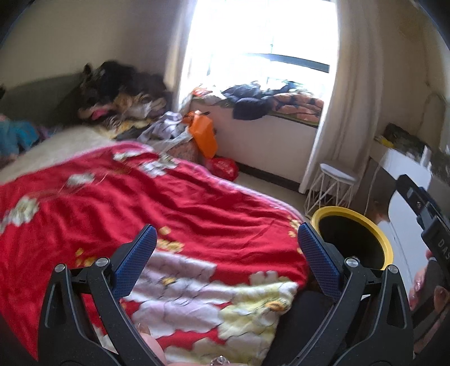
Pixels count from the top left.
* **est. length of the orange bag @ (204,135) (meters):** 0.48
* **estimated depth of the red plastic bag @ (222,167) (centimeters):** 160
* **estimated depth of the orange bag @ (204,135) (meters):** 1.55
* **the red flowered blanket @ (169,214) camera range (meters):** 0.35
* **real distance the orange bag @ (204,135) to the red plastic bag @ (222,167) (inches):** 14
